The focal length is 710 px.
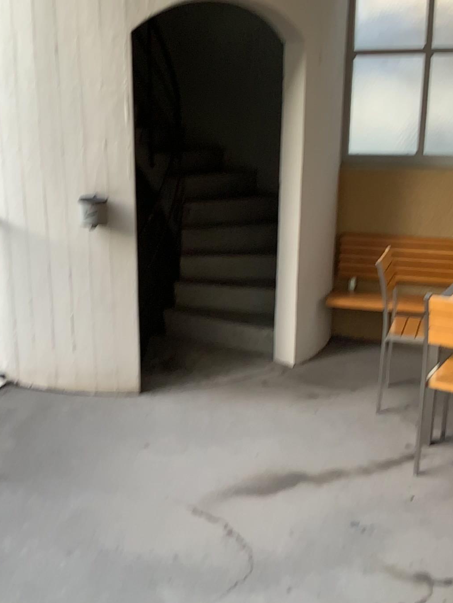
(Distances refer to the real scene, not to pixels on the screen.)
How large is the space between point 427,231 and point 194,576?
316cm

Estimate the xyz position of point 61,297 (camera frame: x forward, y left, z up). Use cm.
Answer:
(398, 94, 2)

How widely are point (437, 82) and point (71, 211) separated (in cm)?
267

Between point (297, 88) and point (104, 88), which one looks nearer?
point (104, 88)

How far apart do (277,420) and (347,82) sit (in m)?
2.37

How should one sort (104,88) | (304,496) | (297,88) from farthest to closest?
(297,88)
(104,88)
(304,496)

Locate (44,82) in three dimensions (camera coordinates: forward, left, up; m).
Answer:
(3.68, 0.96, 1.16)

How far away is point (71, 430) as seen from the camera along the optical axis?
3.61 meters

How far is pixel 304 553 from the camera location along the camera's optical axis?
265 cm

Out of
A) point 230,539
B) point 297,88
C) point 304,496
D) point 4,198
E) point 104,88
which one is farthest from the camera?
point 297,88

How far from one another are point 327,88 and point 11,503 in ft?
10.1

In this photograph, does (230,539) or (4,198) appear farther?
(4,198)

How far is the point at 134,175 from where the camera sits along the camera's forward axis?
381 cm

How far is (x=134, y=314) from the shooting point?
398 centimetres

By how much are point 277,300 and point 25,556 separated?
2489mm

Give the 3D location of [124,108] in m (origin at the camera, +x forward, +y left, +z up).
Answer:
(3.68, 0.53, 1.01)

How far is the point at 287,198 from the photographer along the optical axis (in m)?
4.47

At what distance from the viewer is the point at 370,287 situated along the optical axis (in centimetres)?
503

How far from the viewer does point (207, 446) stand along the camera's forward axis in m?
3.48

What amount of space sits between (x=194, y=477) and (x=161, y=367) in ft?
4.61

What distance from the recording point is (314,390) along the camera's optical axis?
13.8 ft

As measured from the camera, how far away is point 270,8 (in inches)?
153

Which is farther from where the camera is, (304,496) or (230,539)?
(304,496)
